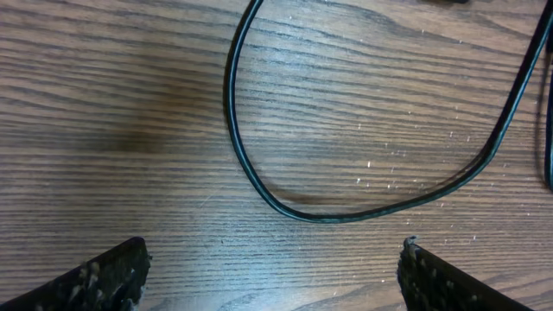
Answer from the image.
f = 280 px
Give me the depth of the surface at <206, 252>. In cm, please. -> 15.1 centimeters
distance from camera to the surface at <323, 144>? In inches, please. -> 5.9 inches
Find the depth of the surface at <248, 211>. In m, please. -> 0.150 meters
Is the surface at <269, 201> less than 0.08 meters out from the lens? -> No
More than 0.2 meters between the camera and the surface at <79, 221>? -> No
